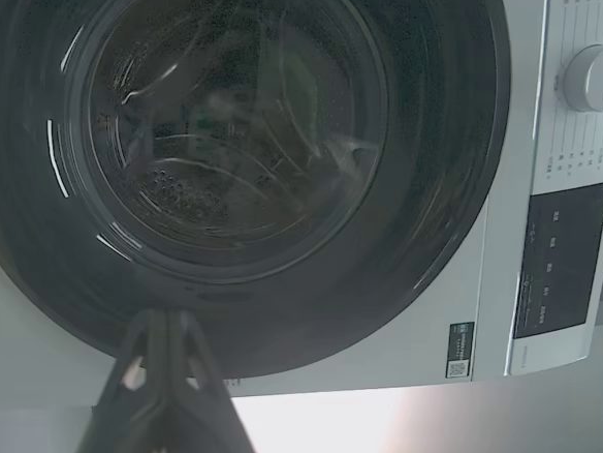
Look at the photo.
Compare the depth of the spot at [419, 233] and the spot at [511, 339]; which is closer to the camera?

spot at [419, 233]

The spot at [402, 28] and the spot at [528, 323]: which is further from the camera?

spot at [528, 323]

What's the depth to the spot at [438, 229], in millimetres? Just the number.

471

what depth is the spot at [602, 139] at
(in millimetres) Just the number.

493

